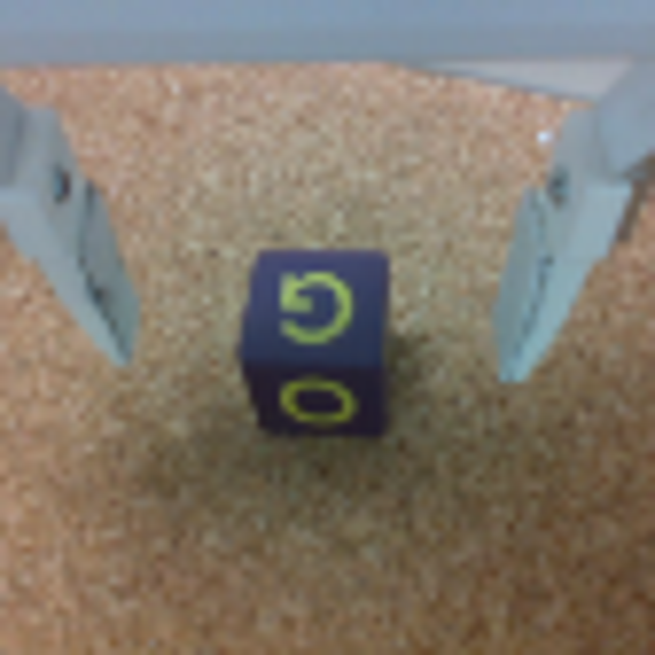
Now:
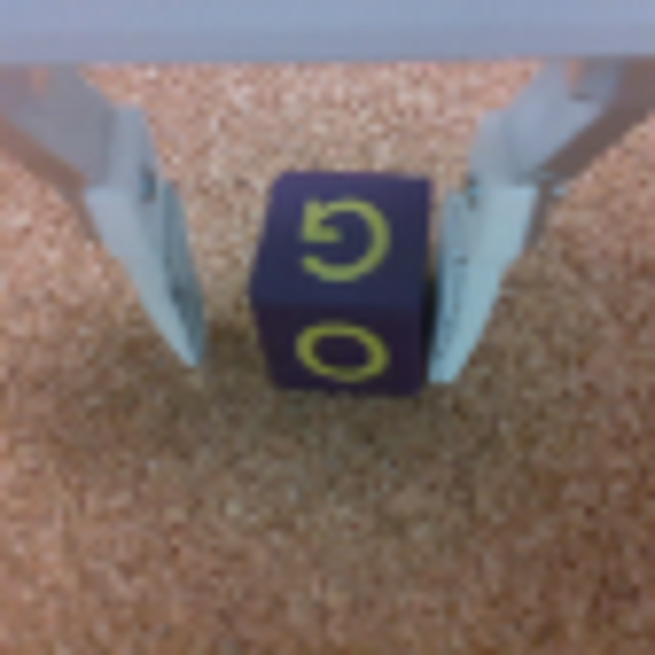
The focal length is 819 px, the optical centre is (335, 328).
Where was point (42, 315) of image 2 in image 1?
[41, 375]
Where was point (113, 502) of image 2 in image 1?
[105, 535]
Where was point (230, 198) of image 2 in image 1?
[202, 266]
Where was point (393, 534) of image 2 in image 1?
[347, 554]
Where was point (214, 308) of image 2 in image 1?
[191, 363]
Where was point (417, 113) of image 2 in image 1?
[364, 186]
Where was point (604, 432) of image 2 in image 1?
[522, 461]
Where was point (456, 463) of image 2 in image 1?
[399, 492]
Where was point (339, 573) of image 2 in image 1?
[301, 589]
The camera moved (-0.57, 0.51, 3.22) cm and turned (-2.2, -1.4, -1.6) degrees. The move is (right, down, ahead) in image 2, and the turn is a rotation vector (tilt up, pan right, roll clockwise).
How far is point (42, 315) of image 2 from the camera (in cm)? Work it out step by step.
Same point in image 1: (41, 375)
Lens distortion: small
With the camera's turn undone = (41, 375) rotated by (2.2, 1.4, 1.6) degrees = (63, 335)
Parallax in x = 63 - 42 = 21 px
Pixels from centre = 63 - 335 = -272 px
Depth = (focal length · move right - pixels from centre · move ahead) / parallax = (819 · (-0.57) - (-272) · 3.22) / 21 = (-466.83 - (-875.84)) / 21 = 409.01 / 21 = 19.5 cm
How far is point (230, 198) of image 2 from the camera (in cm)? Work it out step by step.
Same point in image 1: (202, 266)
Lens distortion: small
With the camera's turn undone = (202, 266) rotated by (2.2, 1.4, 1.6) degrees = (224, 231)
Parallax in y = 231 - 198 = 33 px
Pixels from centre = 231 - 328 = -97 px
Depth = (focal length · move down - pixels from centre · move ahead) / parallax = (819 · 0.51 - (-97) · 3.22) / 33 = (417.69 - (-312.34)) / 33 = 730.03 / 33 = 22.1 cm
